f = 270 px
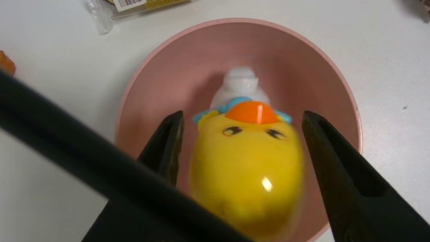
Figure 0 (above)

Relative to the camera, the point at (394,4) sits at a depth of 0.23 m.
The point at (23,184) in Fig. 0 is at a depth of 0.24 m.
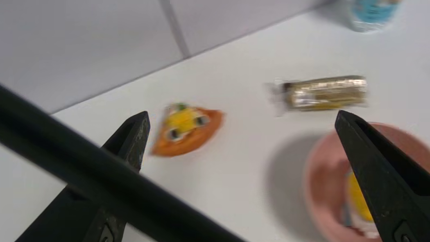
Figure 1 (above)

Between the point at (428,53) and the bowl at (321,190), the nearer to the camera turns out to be the bowl at (321,190).
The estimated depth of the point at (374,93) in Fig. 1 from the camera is 0.39 m.
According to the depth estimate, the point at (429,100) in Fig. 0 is 0.22 m from the camera.
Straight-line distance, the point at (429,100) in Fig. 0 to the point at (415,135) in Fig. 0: 0.03 m.
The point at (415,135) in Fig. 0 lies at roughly 0.22 m from the camera.
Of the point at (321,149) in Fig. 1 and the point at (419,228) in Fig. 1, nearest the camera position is the point at (419,228) in Fig. 1.
